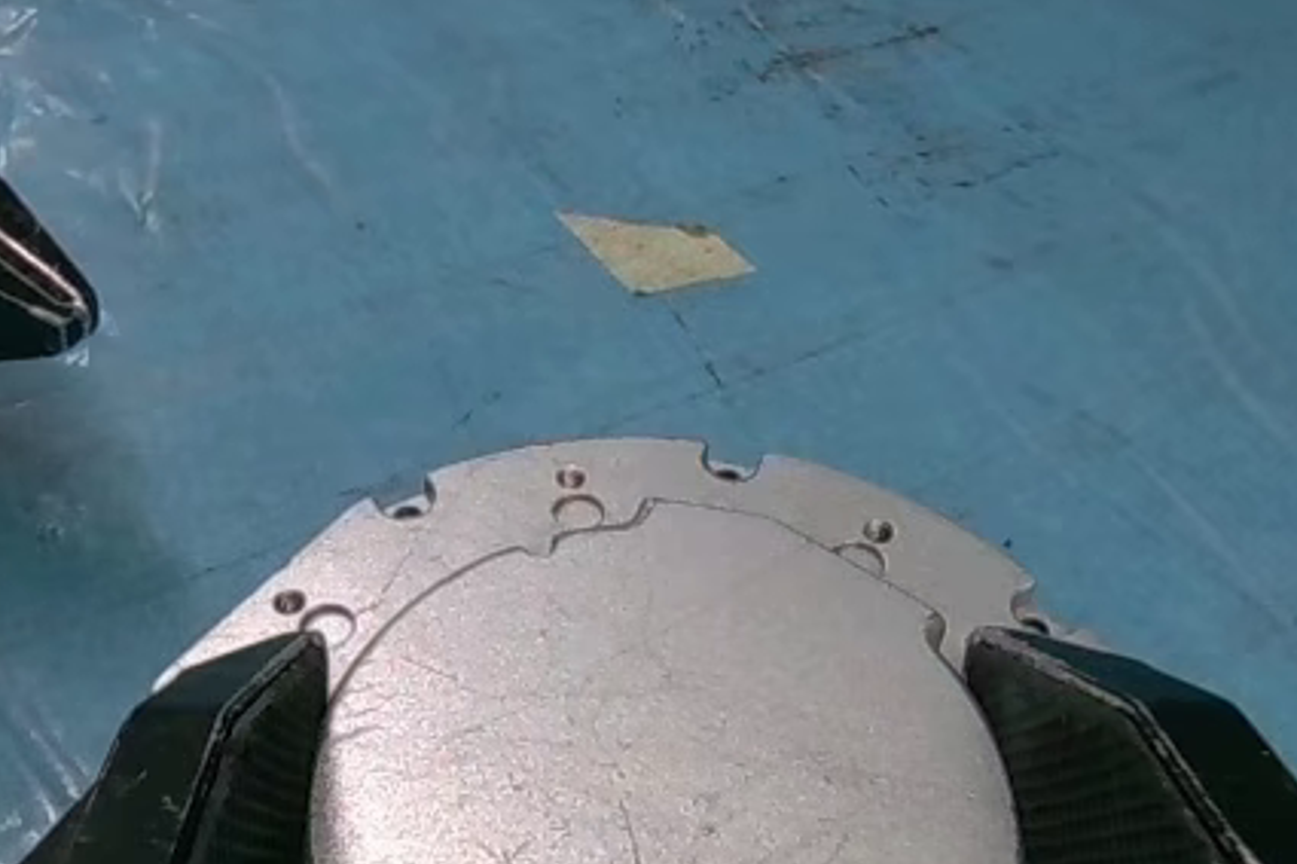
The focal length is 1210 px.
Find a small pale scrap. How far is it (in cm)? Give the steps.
Position in the image: (651, 257)
Edge pixels: (592, 252), (753, 270)
Apparent size = √((753 − 592)² + (270 − 252)²) = 162 px
True size ≈ 2.8 cm
Depth = focal length × true size / apparent size = 1210 × 2.8 / 162 = 20.9 cm
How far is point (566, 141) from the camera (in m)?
0.236
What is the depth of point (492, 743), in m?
0.095
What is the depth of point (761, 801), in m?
0.091
